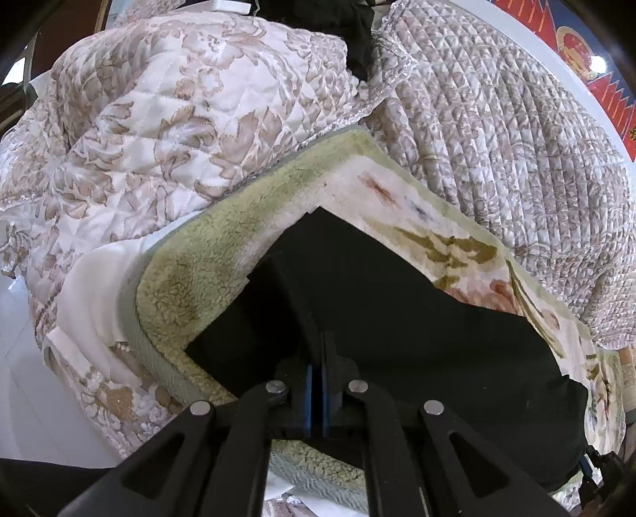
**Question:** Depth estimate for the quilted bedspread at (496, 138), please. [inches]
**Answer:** Around 13.5 in

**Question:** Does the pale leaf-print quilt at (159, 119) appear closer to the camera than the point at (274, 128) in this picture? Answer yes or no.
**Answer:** Yes

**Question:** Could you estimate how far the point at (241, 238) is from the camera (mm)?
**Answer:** Around 163 mm

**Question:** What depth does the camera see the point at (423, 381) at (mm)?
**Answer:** Around 146 mm

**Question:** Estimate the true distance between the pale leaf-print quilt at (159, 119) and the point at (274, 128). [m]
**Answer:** Around 0.110 m

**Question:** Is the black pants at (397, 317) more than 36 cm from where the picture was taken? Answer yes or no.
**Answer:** No

